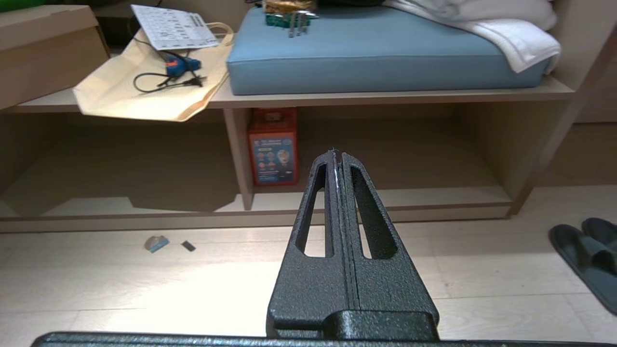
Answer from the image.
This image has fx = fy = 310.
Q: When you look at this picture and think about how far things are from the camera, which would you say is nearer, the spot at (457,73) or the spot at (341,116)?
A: the spot at (457,73)
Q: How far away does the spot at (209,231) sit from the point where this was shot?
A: 95.2 cm
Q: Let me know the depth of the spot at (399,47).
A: 68.1 cm
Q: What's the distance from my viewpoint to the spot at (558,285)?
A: 80.5 cm
